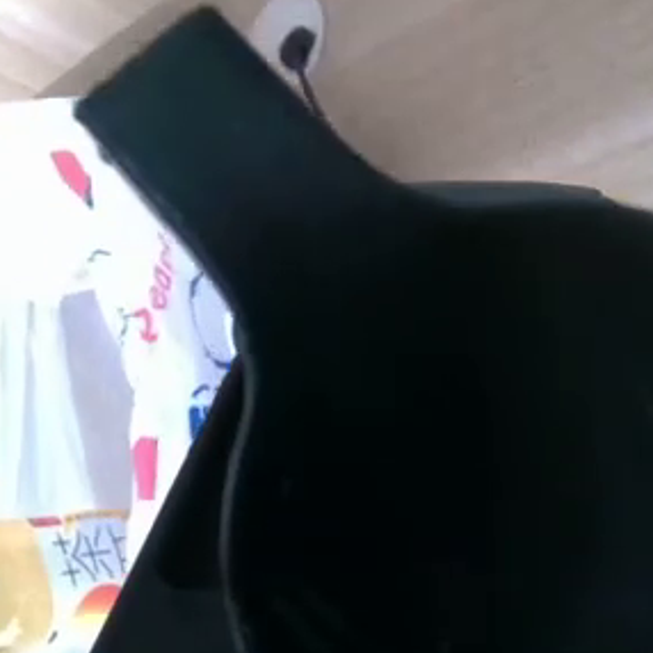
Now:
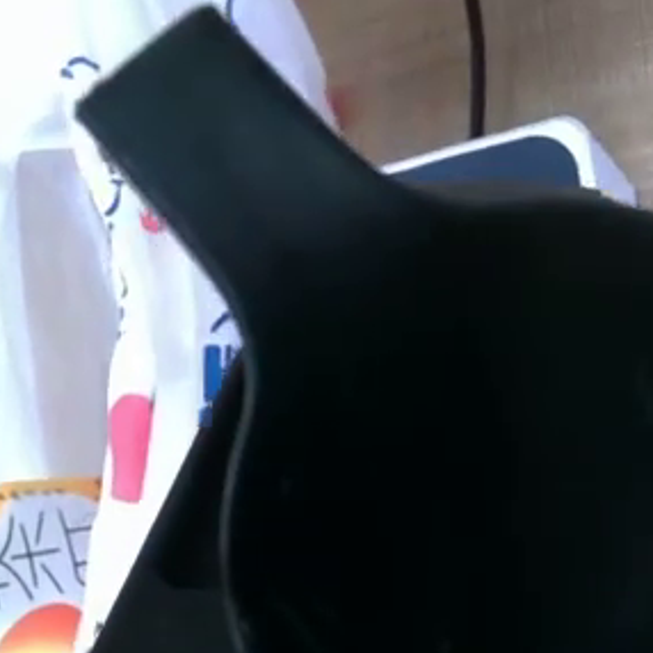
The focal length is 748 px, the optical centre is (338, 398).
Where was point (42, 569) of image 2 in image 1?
[100, 562]
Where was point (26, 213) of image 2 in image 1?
[69, 338]
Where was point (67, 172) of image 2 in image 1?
[92, 306]
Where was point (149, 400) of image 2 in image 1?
[156, 441]
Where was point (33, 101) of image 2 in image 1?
[69, 257]
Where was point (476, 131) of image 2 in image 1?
hidden
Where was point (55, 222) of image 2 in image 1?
[90, 342]
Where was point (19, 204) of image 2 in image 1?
[64, 333]
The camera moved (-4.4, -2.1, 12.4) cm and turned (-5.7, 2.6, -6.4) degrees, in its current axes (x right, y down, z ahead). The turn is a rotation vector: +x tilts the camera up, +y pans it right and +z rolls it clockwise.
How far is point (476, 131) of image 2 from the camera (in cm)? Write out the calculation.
Match in image 1: hidden, so can't triangulate
Depth by eye ≈ 25.2 cm
